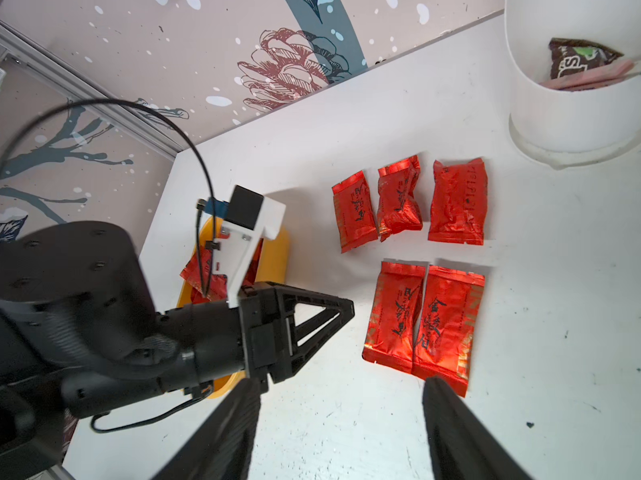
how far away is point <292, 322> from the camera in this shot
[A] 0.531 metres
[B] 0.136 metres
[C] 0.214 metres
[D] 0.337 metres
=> [C] 0.214 metres
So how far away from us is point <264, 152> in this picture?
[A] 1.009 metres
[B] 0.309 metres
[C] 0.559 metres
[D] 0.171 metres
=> [C] 0.559 metres
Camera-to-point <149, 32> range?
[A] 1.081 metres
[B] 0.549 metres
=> [B] 0.549 metres
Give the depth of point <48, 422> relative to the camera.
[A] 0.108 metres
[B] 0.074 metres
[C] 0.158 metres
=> [C] 0.158 metres
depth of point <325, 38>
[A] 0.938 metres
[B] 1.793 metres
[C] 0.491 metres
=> [C] 0.491 metres
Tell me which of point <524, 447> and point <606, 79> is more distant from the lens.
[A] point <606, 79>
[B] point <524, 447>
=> [B] point <524, 447>
